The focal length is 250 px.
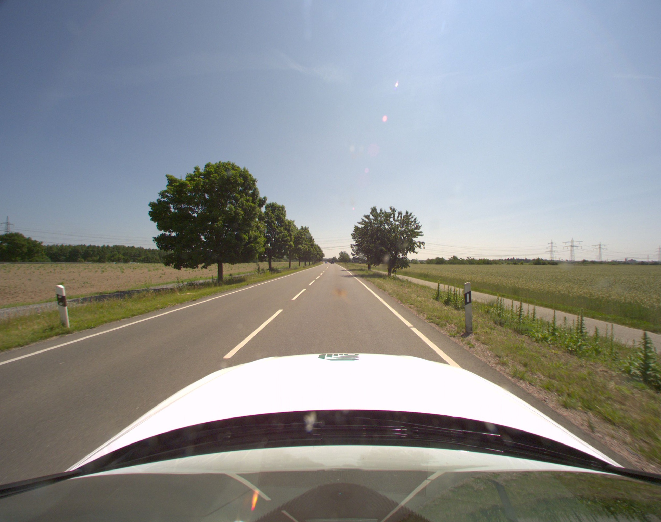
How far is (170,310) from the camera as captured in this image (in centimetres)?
797

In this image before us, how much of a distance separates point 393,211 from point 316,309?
2142cm

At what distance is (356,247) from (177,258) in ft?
99.0

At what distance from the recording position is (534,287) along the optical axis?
52.2ft

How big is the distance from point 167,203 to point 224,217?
4353 mm

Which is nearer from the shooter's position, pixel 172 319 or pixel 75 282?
pixel 172 319

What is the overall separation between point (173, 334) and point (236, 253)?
13.8m

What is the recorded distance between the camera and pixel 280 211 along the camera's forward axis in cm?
3501

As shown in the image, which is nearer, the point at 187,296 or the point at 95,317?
the point at 95,317

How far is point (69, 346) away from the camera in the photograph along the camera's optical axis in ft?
15.3

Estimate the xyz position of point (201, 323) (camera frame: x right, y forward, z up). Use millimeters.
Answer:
(-3339, 6165, -1563)

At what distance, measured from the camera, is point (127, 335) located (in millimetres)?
5154

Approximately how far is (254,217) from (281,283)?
19.1ft

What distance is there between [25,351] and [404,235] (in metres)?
28.4

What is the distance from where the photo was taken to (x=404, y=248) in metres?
25.8

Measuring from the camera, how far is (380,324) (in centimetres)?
599

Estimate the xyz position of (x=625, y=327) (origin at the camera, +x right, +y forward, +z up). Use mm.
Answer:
(11012, 9373, -2543)

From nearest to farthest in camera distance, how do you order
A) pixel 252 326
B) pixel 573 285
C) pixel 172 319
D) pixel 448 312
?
1. pixel 252 326
2. pixel 172 319
3. pixel 448 312
4. pixel 573 285

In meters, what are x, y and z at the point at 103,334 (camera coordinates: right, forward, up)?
(-4.96, 5.29, -1.59)

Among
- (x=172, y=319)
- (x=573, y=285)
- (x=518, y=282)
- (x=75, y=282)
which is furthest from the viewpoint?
(x=75, y=282)

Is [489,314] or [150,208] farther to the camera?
[150,208]

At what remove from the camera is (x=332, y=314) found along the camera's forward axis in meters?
6.98

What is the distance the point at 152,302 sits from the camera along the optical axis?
379 inches
